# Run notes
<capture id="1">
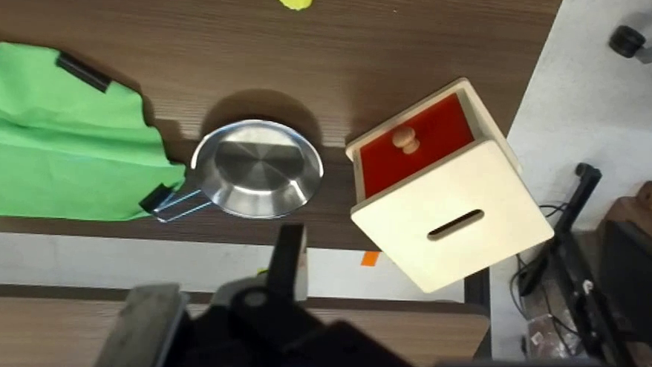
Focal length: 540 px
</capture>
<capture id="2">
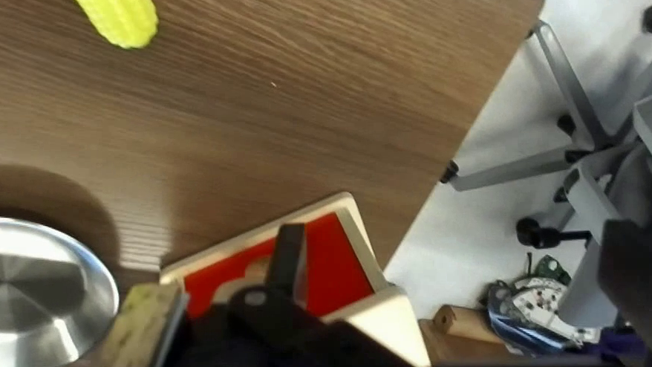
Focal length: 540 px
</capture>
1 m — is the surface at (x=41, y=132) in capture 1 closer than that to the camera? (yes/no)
Yes.
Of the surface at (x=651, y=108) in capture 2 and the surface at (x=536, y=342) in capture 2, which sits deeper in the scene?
The surface at (x=536, y=342) in capture 2.
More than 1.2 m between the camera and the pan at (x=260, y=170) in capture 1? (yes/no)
No.
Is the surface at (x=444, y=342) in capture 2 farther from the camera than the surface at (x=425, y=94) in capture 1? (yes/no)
Yes.
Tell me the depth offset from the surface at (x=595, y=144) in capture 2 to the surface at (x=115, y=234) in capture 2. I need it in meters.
-0.770 m.
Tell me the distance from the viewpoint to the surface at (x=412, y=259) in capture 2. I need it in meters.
1.416 m.
